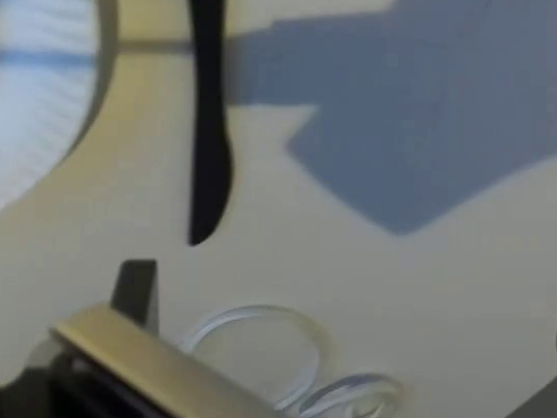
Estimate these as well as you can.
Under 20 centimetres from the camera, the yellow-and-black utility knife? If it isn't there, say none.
none
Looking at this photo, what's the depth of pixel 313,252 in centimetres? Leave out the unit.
40.6
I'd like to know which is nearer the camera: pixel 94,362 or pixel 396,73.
pixel 94,362
